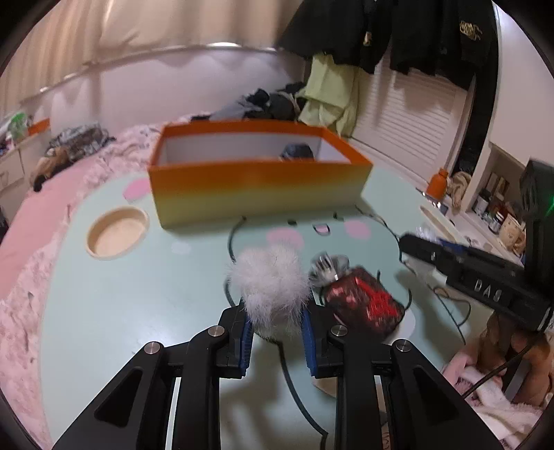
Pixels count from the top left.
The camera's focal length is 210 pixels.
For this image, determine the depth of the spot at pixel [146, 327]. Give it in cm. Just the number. 12.3
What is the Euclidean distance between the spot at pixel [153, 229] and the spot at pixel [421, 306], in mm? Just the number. 281
